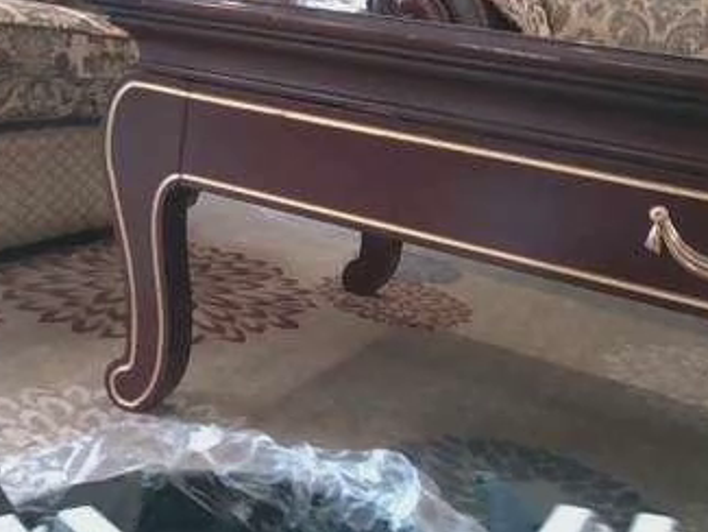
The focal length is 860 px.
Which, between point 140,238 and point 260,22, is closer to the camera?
point 260,22

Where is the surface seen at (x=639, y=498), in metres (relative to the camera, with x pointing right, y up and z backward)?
(0.349, -0.286, -1.075)

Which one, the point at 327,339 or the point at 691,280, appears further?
the point at 327,339

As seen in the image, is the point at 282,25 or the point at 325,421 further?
the point at 325,421

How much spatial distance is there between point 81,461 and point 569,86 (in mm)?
558

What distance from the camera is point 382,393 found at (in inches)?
49.51

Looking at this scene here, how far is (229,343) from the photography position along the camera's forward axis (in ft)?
4.43

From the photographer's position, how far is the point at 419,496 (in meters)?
0.33

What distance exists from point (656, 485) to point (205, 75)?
2.498 feet

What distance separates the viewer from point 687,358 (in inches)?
63.95

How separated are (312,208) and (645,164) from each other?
1.085ft

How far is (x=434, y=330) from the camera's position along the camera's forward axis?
1.57 metres

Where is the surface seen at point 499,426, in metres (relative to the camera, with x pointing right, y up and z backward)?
(0.202, -0.226, -1.216)

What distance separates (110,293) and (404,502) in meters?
1.23

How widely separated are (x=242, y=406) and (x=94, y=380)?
0.21 meters

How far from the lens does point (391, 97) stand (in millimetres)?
845

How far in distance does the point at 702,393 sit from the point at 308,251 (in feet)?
2.81

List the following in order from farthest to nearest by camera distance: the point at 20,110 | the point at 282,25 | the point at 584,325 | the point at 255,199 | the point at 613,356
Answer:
the point at 584,325, the point at 613,356, the point at 20,110, the point at 255,199, the point at 282,25

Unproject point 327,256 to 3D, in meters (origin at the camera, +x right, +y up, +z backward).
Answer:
(-0.062, 0.021, -1.930)

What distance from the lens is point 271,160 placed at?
92.0cm

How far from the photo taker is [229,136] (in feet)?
3.06

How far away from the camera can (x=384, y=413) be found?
1.19 m

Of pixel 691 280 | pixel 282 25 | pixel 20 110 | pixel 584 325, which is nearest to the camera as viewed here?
pixel 691 280
